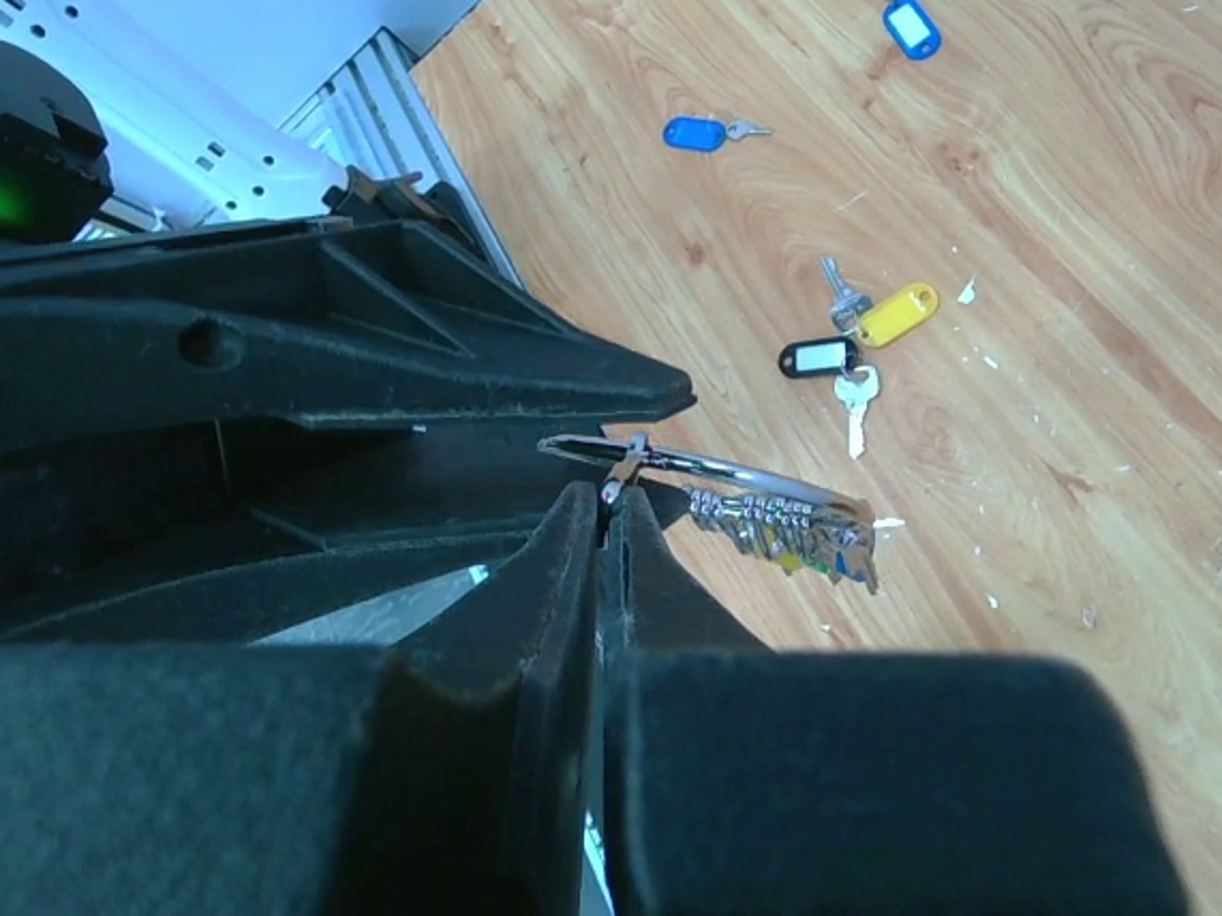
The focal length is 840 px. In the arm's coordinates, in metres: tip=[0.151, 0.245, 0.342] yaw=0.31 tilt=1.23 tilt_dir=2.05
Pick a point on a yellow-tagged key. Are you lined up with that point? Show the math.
Yellow-tagged key: at (893, 311)
Going straight down, the gripper lands at: (907, 614)
Offset right in the picture ≈ 0.009 m
Offset up in the picture ≈ 0.166 m
Picture right, in the arm's axes = (cos(yaw), sin(yaw)) = (cos(0.31), sin(0.31)) = (0.952, 0.305)
Picture up, in the arm's axes = (-sin(yaw), cos(yaw)) = (-0.305, 0.952)
Move = offset right * picture right + offset up * picture up = 0.009 * (0.952, 0.305) + 0.166 * (-0.305, 0.952) = (-0.042, 0.161) m
Target = tip + move = (0.151, 0.245) + (-0.042, 0.161) = (0.109, 0.406) m
Length of the move = sqrt((-0.042)^2 + 0.161^2) = 0.166 m
Lined up (within 0.02 m)? 0.166 >= 0.02, so no
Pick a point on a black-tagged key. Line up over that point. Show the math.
Black-tagged key: at (816, 356)
Going straight down, the gripper lands at: (907, 614)
Offset right in the picture ≈ -0.037 m
Offset up in the picture ≈ 0.147 m
Picture right, in the arm's axes = (cos(yaw), sin(yaw)) = (cos(0.31), sin(0.31)) = (0.952, 0.305)
Picture up, in the arm's axes = (-sin(yaw), cos(yaw)) = (-0.305, 0.952)
Move = offset right * picture right + offset up * picture up = -0.037 * (0.952, 0.305) + 0.147 * (-0.305, 0.952) = (-0.080, 0.129) m
Target = tip + move = (0.151, 0.245) + (-0.080, 0.129) = (0.071, 0.374) m
Length of the move = sqrt((-0.080)^2 + 0.129^2) = 0.152 m
Lined up before moving (within 0.02 m)? 0.152 >= 0.02, so no
